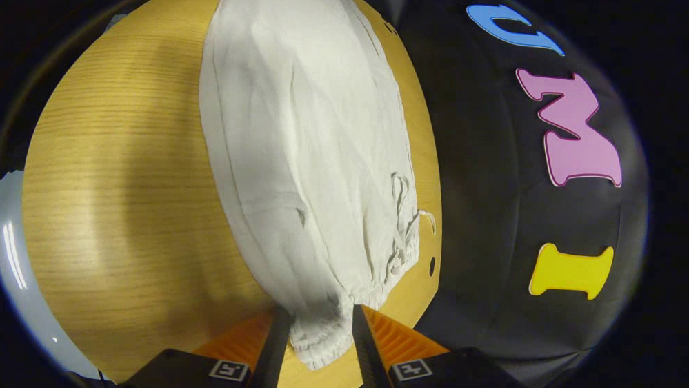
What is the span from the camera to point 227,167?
4.23 inches

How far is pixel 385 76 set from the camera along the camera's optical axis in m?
0.33

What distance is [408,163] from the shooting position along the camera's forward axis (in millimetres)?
347

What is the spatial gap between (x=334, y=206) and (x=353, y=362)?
238 millimetres

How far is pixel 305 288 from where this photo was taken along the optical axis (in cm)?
13.6

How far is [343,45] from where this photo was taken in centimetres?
22.0

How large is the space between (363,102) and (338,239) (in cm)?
17.5

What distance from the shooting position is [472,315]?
53.1 centimetres

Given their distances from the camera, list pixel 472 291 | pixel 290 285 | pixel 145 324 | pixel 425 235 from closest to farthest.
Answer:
pixel 145 324 → pixel 290 285 → pixel 425 235 → pixel 472 291

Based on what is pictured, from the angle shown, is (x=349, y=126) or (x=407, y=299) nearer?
(x=349, y=126)

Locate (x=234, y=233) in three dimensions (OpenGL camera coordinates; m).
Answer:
(-0.060, -0.024, -0.109)

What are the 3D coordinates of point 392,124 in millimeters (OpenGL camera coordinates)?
(74, 117, -312)

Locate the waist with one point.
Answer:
(323, 339)

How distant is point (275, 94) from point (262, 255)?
119mm

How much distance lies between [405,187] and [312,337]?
253mm

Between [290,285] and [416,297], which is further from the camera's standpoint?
[416,297]

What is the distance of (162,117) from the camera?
0.08m

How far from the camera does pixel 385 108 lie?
298 mm
